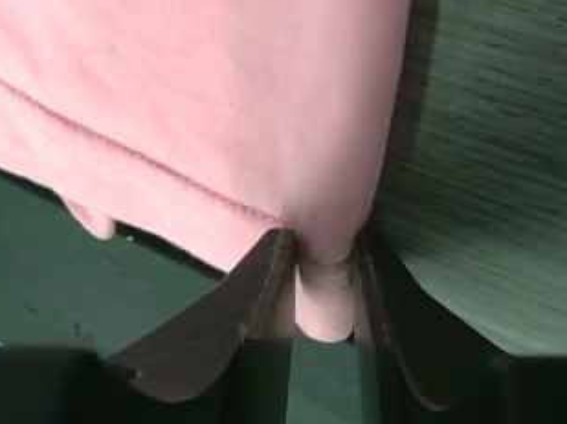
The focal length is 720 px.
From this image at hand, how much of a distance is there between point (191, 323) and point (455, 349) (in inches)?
1.32

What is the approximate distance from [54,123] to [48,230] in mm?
66

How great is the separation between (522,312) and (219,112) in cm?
7.1

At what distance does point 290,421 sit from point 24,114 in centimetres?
11.2

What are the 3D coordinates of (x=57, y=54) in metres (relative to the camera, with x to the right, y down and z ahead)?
(-0.050, -0.035, 0.161)

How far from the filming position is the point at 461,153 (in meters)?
0.124

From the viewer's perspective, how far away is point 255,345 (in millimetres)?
87

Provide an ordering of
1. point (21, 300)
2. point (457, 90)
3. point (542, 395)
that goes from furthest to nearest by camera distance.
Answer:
point (21, 300) → point (457, 90) → point (542, 395)

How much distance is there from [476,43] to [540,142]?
20 millimetres

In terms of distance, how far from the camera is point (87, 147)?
0.565 ft

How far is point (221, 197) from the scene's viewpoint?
6.16 inches

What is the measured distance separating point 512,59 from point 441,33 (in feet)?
0.040

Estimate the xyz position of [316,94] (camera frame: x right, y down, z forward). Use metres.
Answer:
(0.006, -0.021, 0.125)

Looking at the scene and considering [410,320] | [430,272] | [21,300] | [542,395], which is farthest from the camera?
[21,300]

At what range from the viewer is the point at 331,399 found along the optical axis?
7.65 inches

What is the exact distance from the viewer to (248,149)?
14.3 cm

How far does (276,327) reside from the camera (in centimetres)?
10.4

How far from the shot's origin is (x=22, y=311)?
28.3 centimetres

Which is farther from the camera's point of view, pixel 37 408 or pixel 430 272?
pixel 430 272

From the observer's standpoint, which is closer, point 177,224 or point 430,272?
point 430,272

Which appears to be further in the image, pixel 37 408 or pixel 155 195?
pixel 155 195

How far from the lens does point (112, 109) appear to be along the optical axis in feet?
0.527

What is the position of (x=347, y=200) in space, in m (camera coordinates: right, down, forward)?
(0.012, -0.002, 0.136)
